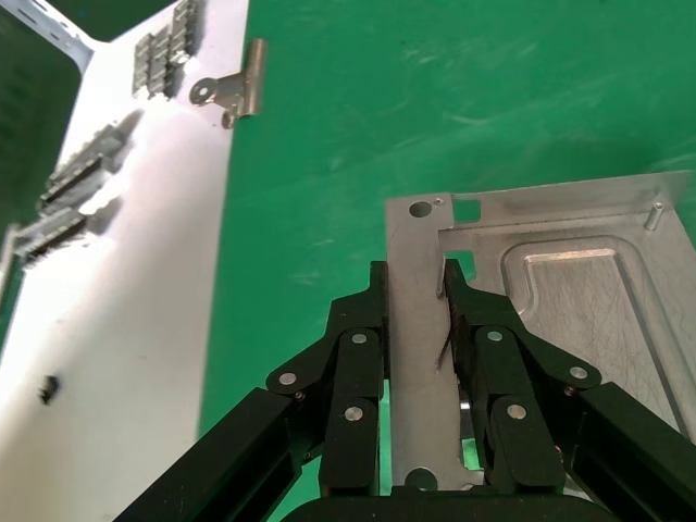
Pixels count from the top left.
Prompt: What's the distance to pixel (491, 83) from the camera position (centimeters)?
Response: 24.3 cm.

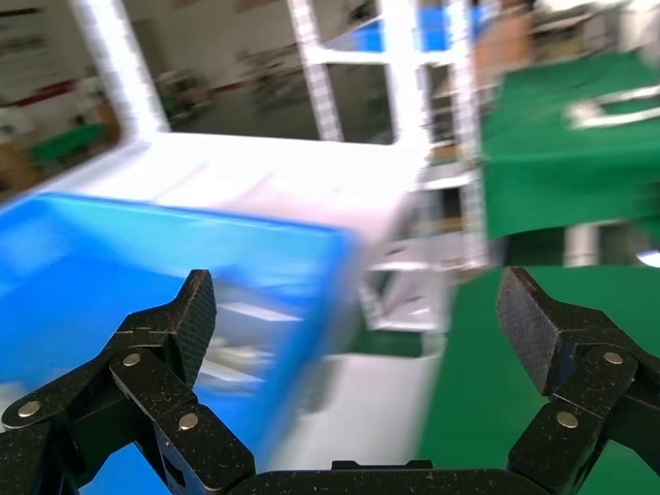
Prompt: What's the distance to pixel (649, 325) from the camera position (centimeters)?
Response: 61.7 cm.

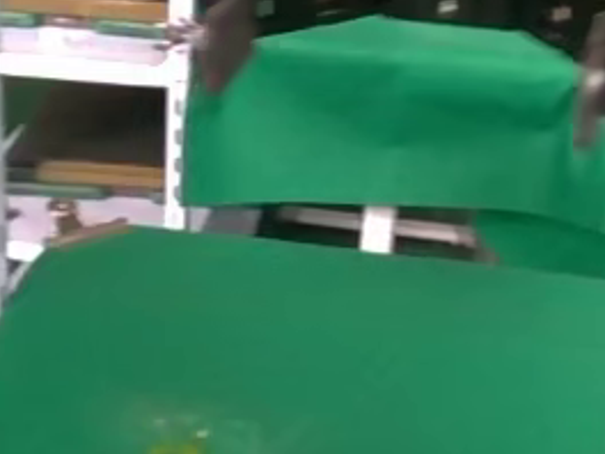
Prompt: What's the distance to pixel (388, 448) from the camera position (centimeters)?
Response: 59.6 cm.

